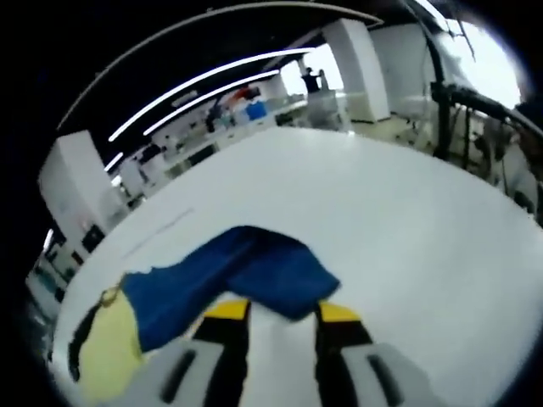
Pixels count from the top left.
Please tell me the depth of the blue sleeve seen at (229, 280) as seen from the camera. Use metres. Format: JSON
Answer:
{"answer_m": 0.174}
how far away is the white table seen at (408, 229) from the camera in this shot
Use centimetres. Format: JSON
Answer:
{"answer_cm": 14.7}
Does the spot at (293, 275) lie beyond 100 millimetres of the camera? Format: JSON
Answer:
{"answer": true}
